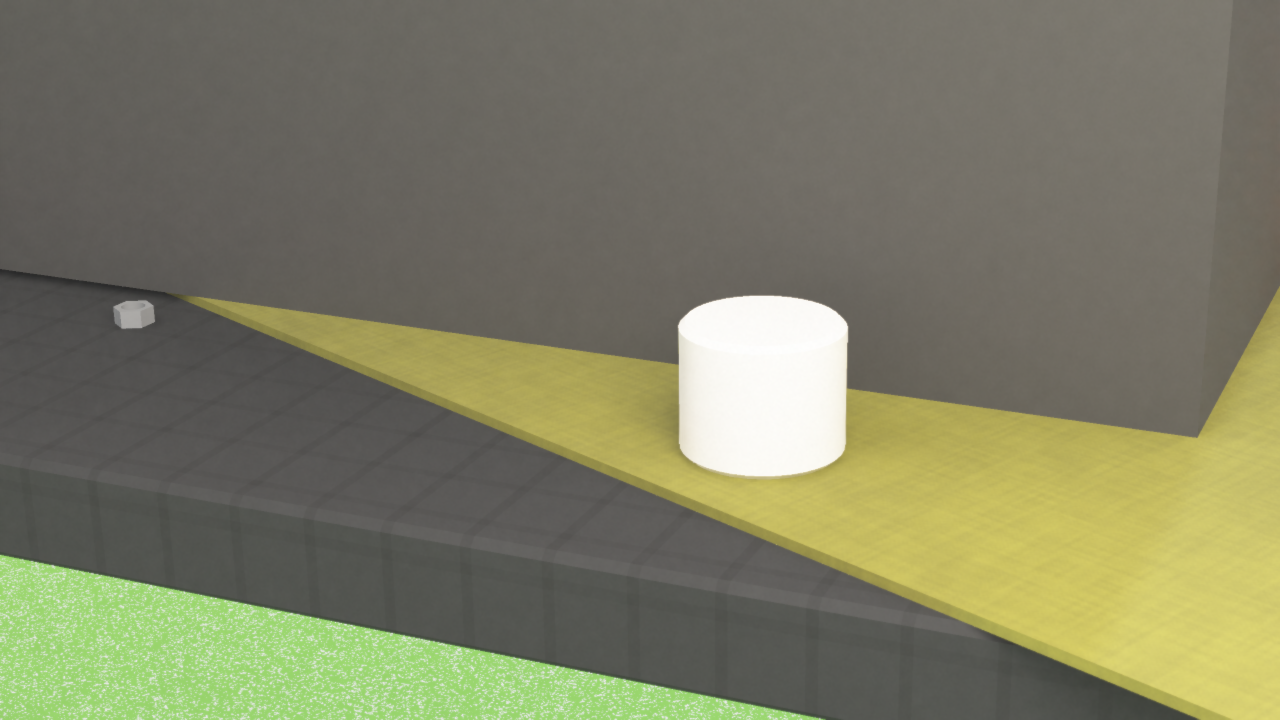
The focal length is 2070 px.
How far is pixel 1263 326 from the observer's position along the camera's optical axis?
55.4 centimetres

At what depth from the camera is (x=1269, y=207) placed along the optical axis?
1.786 ft

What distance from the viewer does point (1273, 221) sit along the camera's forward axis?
1.822 ft

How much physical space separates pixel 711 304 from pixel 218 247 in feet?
0.57

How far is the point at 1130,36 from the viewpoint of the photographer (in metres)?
0.46

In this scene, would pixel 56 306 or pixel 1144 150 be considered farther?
pixel 56 306

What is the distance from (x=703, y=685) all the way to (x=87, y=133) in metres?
0.27

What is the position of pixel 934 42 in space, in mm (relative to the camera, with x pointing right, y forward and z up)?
(68, 477, 73)

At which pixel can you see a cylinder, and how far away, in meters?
(762, 386), 0.453 meters

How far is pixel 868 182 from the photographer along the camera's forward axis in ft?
1.62

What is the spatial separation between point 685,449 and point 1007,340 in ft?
0.28

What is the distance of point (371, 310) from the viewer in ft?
1.86

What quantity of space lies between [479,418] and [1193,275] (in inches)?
6.74

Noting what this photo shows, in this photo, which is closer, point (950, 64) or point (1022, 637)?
point (1022, 637)

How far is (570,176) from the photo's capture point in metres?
0.53

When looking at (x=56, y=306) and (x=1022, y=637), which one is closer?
(x=1022, y=637)

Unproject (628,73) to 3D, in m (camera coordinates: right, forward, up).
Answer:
(-0.003, 0.512, 0.071)

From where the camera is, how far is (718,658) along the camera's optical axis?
0.42m
